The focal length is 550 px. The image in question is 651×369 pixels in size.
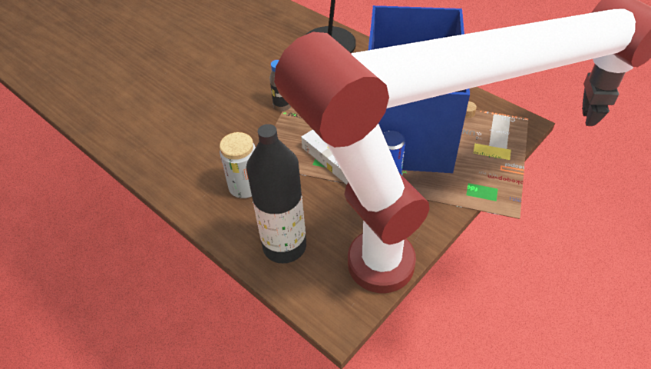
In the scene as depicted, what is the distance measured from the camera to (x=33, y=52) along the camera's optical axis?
61.12 inches

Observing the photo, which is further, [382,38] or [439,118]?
[382,38]

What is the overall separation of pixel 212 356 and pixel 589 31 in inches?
59.38

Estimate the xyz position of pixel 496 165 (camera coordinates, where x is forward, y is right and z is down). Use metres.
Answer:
(1.211, 0.377, -0.042)

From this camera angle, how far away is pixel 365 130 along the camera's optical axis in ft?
2.173

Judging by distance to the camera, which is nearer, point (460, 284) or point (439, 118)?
point (439, 118)

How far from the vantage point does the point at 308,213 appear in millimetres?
1143

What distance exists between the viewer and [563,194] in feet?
7.425

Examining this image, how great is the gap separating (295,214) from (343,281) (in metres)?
0.167

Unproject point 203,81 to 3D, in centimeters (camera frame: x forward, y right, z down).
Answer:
(144.4, -32.3, -27.2)

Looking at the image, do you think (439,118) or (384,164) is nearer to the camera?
(384,164)

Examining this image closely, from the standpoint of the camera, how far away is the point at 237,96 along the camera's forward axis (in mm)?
1398

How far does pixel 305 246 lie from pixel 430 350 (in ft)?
3.157

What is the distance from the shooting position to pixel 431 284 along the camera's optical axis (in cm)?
200.3

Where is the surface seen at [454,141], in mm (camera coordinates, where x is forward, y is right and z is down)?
(1127, 265, -89)

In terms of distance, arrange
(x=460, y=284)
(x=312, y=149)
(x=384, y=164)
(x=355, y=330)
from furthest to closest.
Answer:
(x=460, y=284) → (x=312, y=149) → (x=355, y=330) → (x=384, y=164)

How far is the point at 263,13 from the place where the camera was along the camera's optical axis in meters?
1.649

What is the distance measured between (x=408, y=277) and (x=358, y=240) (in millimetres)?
119

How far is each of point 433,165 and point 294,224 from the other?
371mm

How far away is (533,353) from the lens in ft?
5.976

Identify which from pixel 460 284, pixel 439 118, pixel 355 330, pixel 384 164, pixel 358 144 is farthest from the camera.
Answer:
pixel 460 284

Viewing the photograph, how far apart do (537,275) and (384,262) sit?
4.102ft

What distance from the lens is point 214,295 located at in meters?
2.001
